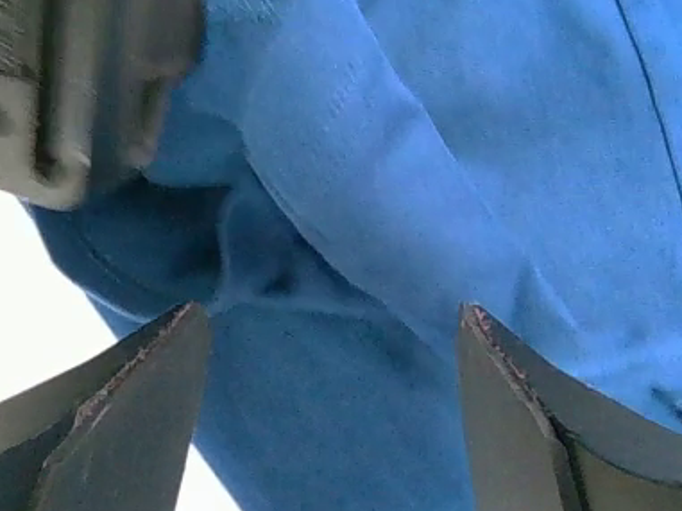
Q1. Looking at this photo, would you say pixel (x=199, y=11) is nearer to the camera than pixel (x=521, y=418)?
A1. no

Q2. Does the gap between the lens and pixel (x=349, y=142) exceed 0.3 m?
A2. no

Q3. distance camera pixel (x=589, y=74)
In metres, please.
A3. 0.162 m

Q4. How far from the camera would you say pixel (x=222, y=427) is (metres)?
A4. 0.199 m

Q5. How much distance lies between pixel (x=521, y=418) and pixel (x=349, y=142), point to point (metres)?
A5. 0.079 m

Q6. So which is further, pixel (x=677, y=346) or pixel (x=351, y=415)?
A6. pixel (x=351, y=415)

